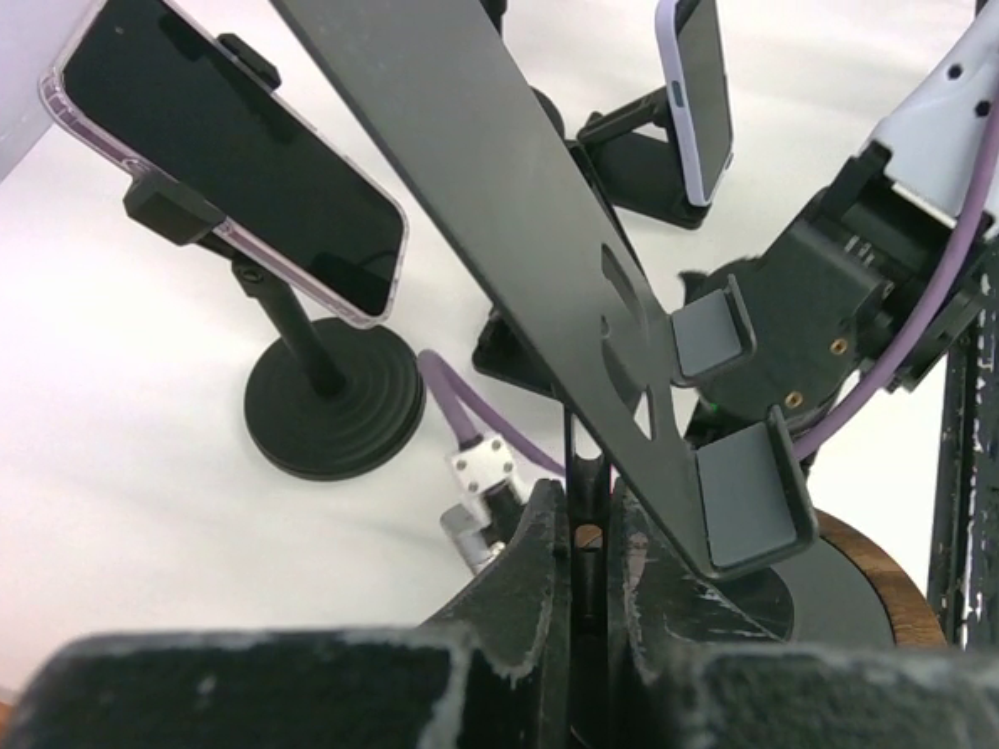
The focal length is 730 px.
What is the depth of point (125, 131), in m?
0.25
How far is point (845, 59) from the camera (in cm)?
63.5
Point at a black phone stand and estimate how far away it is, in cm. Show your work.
Pixel: (635, 158)
Edge pixels: (618, 109), (660, 221)
Span in the image = √((660 − 618)² + (221 − 109)²) = 120 px
Actual span ≈ 8.4 cm
Distance = focal length × actual span ÷ span in the image = 730 × 8.4 ÷ 120 = 51.1 cm
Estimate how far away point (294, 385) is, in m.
0.45
